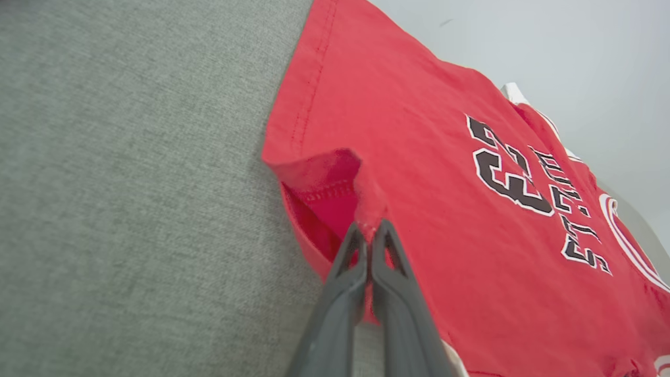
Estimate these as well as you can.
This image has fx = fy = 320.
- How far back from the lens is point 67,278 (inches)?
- 3.5 inches
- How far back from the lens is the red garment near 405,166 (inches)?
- 6.9 inches
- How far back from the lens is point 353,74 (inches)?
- 7.9 inches
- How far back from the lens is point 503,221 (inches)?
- 7.5 inches
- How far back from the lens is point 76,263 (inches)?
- 3.6 inches
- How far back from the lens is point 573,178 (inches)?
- 12.5 inches
